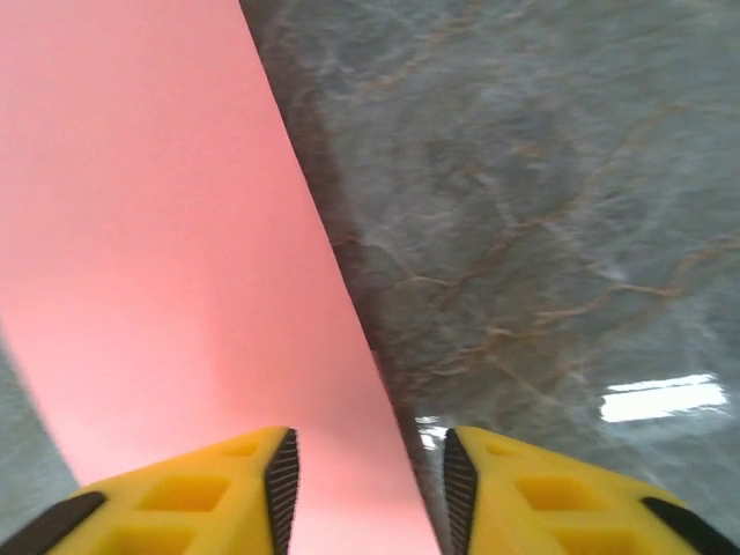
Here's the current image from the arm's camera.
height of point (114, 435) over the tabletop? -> Relative to the tabletop, the height of point (114, 435) is 0.0 centimeters.
